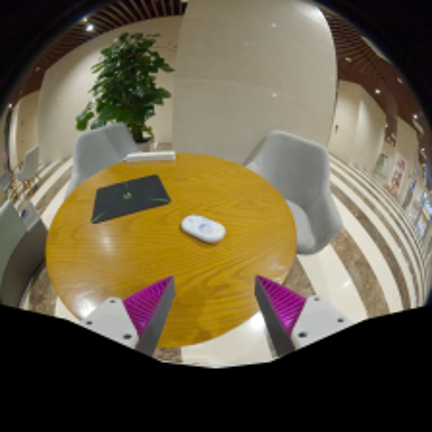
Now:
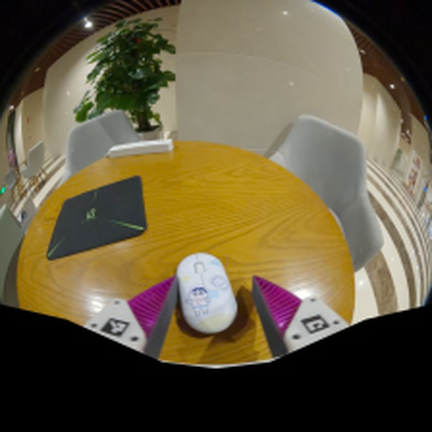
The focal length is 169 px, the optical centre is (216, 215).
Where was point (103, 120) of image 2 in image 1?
[107, 130]
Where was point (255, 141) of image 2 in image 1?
[235, 153]
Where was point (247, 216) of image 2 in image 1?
[227, 195]
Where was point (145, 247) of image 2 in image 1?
[171, 209]
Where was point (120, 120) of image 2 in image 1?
[122, 132]
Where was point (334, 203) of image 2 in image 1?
[301, 201]
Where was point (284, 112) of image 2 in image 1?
[259, 129]
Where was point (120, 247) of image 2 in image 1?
[155, 210]
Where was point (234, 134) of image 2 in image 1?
[217, 147]
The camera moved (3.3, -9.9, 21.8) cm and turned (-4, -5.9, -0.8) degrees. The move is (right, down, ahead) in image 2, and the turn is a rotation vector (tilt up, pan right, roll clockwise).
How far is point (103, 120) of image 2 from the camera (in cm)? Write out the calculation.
In image 1: (107, 130)
Lens distortion: too large to triangulate
Depth: about 82.3 cm
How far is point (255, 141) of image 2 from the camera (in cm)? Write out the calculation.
In image 1: (235, 153)
Lens distortion: too large to triangulate
Depth: about 98.3 cm
